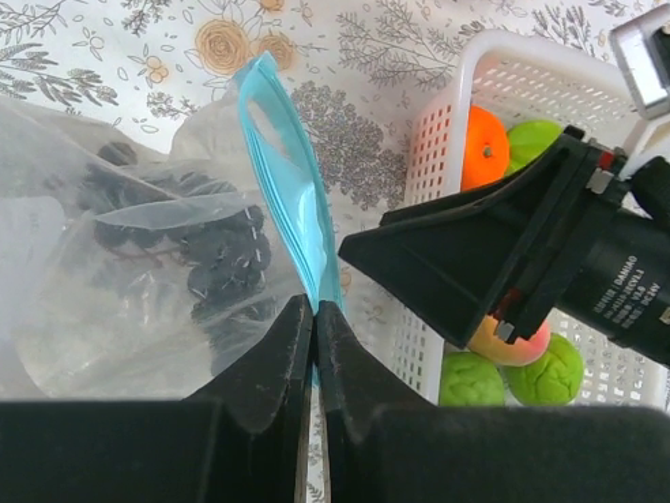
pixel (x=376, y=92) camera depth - 44 cm.
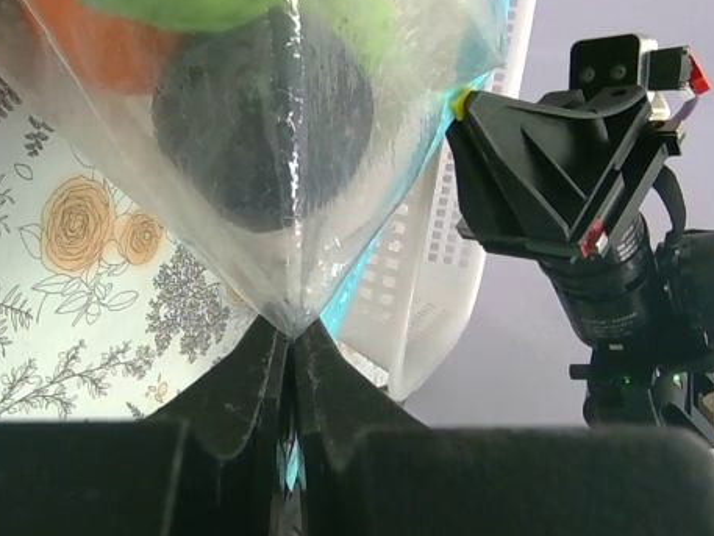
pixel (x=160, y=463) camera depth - 3 cm.
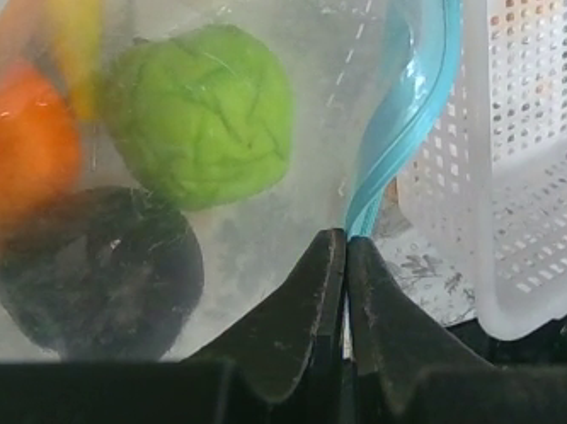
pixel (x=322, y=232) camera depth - 14 cm.
